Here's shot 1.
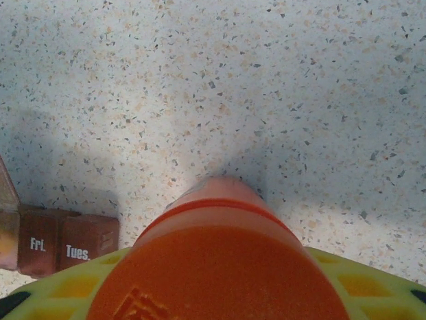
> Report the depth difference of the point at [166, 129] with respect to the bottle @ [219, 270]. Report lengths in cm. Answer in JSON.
{"answer_cm": 11.4}
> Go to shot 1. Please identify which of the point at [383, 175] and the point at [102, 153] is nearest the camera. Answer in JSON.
{"answer": "point at [383, 175]"}
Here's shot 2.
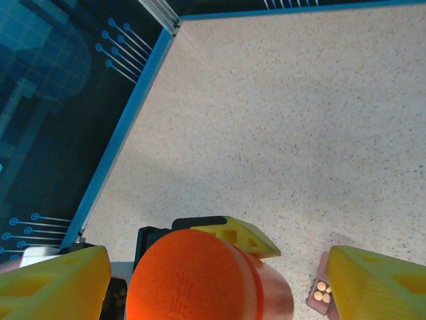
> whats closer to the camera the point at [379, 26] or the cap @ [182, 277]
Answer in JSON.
{"answer": "cap @ [182, 277]"}
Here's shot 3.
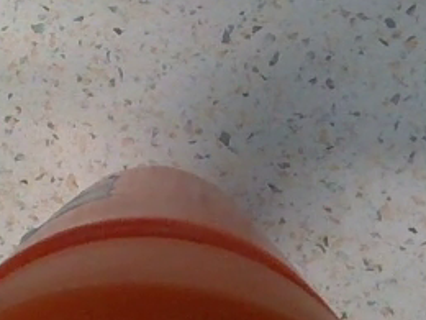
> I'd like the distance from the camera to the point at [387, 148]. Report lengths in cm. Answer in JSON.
{"answer_cm": 19.3}
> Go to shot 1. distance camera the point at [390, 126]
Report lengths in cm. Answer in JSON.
{"answer_cm": 14.0}
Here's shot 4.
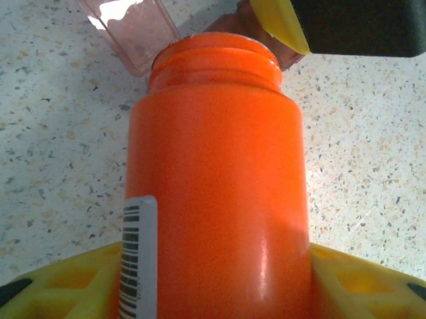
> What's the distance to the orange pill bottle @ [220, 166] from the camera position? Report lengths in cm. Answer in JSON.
{"answer_cm": 6.1}
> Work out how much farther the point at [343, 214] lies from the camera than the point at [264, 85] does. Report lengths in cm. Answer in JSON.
{"answer_cm": 9.0}
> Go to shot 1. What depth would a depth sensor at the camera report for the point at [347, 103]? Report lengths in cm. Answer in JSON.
{"answer_cm": 14.5}
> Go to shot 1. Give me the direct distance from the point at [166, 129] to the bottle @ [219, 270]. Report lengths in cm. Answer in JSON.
{"answer_cm": 12.5}
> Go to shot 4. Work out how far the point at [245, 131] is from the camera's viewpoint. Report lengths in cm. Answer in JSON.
{"answer_cm": 6.3}
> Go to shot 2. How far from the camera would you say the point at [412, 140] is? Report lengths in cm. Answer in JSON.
{"answer_cm": 35.3}
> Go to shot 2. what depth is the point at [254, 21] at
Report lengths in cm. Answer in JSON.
{"answer_cm": 57.5}
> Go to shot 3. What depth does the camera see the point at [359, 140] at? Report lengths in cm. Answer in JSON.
{"answer_cm": 19.4}
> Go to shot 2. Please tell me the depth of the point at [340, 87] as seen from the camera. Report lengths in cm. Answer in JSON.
{"answer_cm": 42.7}
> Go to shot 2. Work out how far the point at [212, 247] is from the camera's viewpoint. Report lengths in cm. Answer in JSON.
{"answer_cm": 9.7}
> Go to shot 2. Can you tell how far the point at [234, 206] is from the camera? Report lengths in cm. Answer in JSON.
{"answer_cm": 46.1}
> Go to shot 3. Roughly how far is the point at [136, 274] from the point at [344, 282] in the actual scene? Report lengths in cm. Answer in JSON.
{"answer_cm": 14.6}
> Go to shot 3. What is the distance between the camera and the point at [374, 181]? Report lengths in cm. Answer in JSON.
{"answer_cm": 19.4}
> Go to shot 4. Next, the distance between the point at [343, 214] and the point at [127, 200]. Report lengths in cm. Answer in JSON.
{"answer_cm": 14.2}
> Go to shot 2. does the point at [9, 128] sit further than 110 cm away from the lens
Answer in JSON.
{"answer": false}
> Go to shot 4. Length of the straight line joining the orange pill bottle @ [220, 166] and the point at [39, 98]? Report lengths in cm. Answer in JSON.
{"answer_cm": 10.2}
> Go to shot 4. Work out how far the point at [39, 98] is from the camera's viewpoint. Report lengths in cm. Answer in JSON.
{"answer_cm": 11.7}
